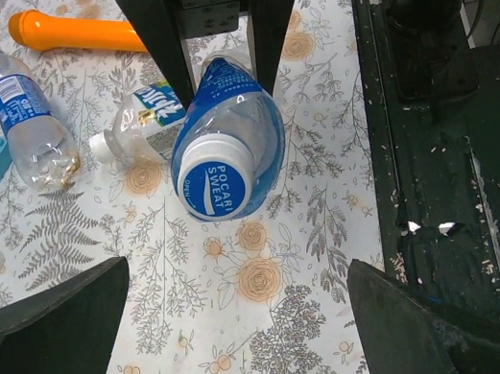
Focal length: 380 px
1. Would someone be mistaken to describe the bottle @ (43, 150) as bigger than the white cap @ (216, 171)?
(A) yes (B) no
B
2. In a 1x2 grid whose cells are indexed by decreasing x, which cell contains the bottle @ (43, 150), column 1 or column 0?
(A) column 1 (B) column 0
A
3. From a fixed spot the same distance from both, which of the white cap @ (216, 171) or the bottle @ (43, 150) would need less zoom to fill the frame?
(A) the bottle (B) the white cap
A
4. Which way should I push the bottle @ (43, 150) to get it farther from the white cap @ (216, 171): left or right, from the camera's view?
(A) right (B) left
B
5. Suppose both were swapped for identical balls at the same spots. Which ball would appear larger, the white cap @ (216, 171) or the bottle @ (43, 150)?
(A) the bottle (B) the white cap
B
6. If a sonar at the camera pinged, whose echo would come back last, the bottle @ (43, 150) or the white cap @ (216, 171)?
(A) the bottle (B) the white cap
A
